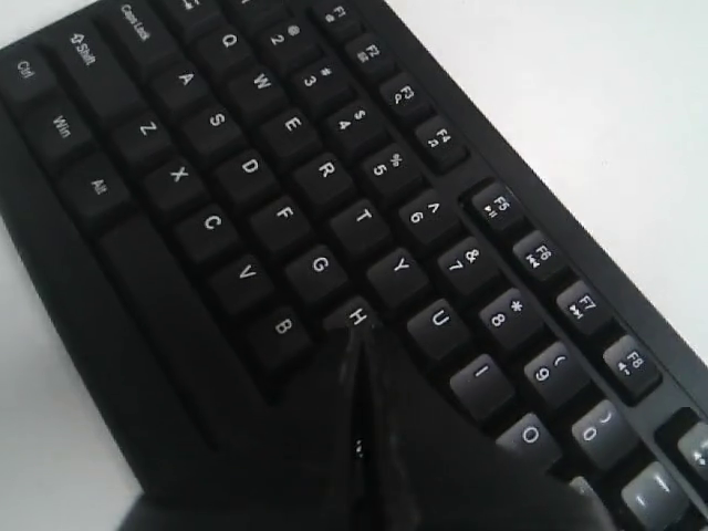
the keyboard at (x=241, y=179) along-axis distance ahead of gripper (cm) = 6.1
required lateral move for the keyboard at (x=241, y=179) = left
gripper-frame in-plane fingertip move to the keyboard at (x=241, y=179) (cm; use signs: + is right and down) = -3.5, -3.4
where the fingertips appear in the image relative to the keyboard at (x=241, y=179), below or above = below
